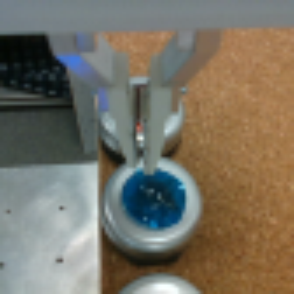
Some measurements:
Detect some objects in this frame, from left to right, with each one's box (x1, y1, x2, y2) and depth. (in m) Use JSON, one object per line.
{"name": "perforated metal plate", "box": [0, 161, 102, 294], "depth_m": 0.729}
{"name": "black keyboard", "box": [0, 35, 70, 98], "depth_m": 1.865}
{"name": "round silver metal container", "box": [98, 102, 186, 154], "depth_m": 0.279}
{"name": "round silver metal container", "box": [102, 158, 203, 262], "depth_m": 0.233}
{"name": "blue translucent gel", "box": [122, 168, 186, 231], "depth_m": 0.239}

